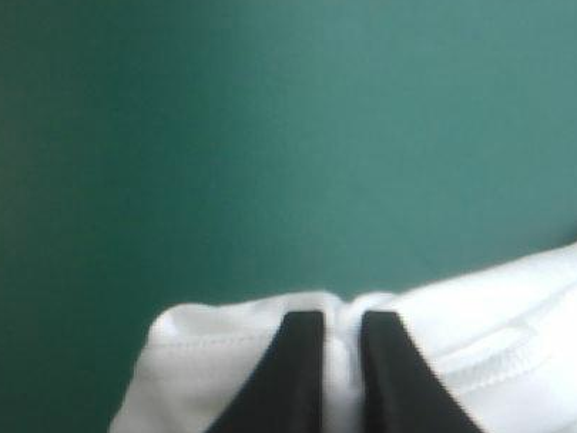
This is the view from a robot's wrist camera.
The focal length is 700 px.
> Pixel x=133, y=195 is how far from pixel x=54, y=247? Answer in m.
approximately 0.038 m
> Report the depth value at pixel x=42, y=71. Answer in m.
approximately 0.337 m
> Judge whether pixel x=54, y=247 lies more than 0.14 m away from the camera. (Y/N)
Y
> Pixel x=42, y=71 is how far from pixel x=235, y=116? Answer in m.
approximately 0.092 m
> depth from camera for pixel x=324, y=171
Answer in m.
approximately 0.320 m
